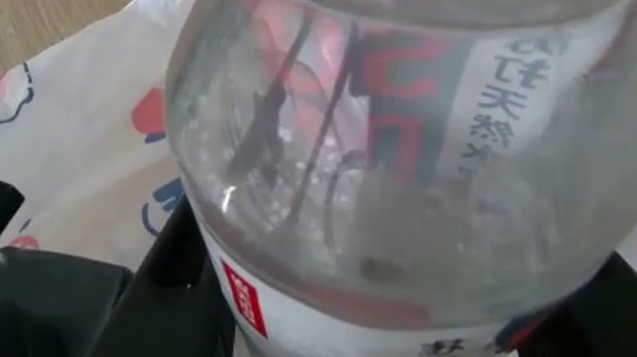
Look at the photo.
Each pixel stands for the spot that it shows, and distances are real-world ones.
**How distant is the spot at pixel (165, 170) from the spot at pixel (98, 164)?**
In the real scene, the spot at pixel (98, 164) and the spot at pixel (165, 170) are separated by 27 mm, point to point.

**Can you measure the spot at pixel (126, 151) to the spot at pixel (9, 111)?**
distance from the spot at pixel (126, 151) to the spot at pixel (9, 111) is roughly 44 mm

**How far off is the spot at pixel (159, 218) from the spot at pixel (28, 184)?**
The actual distance between the spot at pixel (28, 184) and the spot at pixel (159, 218) is close to 49 mm.

